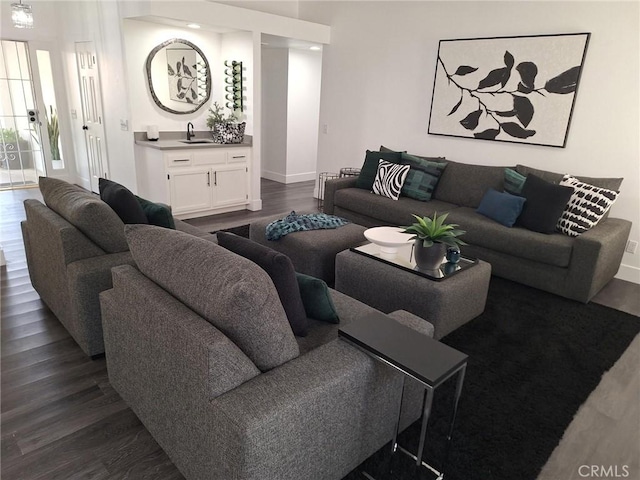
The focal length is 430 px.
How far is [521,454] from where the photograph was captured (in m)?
1.87

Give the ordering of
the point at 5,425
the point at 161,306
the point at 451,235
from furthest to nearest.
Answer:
the point at 451,235 → the point at 5,425 → the point at 161,306

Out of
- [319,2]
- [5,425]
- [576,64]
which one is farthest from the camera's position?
[319,2]

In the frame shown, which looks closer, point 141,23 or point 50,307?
point 50,307

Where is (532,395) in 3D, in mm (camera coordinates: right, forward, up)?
(1115, 2256, -816)

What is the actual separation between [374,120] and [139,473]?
478 cm

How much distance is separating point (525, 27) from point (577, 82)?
755 millimetres

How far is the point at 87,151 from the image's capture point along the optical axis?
6.18 m

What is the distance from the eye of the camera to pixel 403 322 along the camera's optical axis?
1791 millimetres

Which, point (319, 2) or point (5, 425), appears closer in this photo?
point (5, 425)

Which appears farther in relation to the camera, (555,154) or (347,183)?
(347,183)

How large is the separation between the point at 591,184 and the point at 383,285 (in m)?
2.18

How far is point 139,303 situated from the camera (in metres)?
1.62

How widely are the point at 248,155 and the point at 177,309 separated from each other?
13.6ft

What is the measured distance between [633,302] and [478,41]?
9.28 ft

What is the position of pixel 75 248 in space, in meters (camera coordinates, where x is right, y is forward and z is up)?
(-1.28, 2.25, -0.04)

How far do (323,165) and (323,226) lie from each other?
120 inches

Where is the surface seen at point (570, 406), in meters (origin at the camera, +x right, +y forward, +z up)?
(1.28, 2.19, -0.85)

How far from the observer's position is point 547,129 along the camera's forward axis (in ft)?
13.3

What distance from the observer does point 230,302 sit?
51.4 inches

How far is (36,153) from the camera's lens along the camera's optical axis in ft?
21.2

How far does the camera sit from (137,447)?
1816 mm

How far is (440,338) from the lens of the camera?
270 cm
